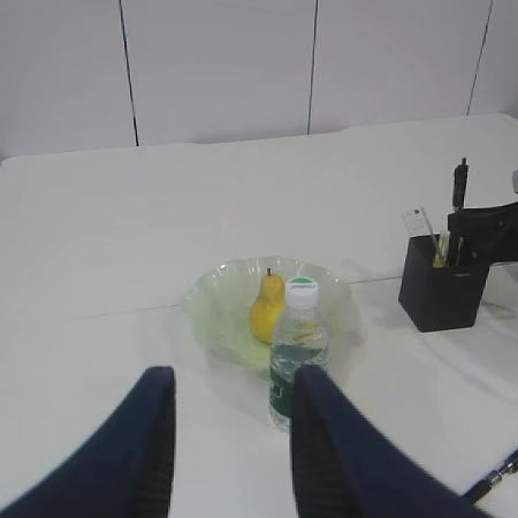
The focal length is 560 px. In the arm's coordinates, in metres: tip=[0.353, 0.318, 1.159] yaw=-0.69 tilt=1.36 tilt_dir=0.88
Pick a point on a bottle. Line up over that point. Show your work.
Bottle: pixel (298, 336)
Where the gripper would land: below the image
Error right in the image ≈ 0.072 m
Error up in the image ≈ 0.332 m
Image right, in the arm's axes = (cos(yaw), sin(yaw)) = (cos(-0.69), sin(-0.69)) = (0.771, -0.637)
Image up, in the arm's axes = (-sin(yaw), cos(yaw)) = (0.637, 0.771)
Move = error right × image right + error up × image up = 0.072 × (0.771, -0.637) + 0.332 × (0.637, 0.771) = (0.267, 0.210) m
New position = tip + move = (0.353, 0.318) + (0.267, 0.210) = (0.620, 0.528) m
Distance to move = √(0.267² + 0.210²) = 0.340 m
Already lined up (within 0.02 m)? 0.340 ≥ 0.02, so no
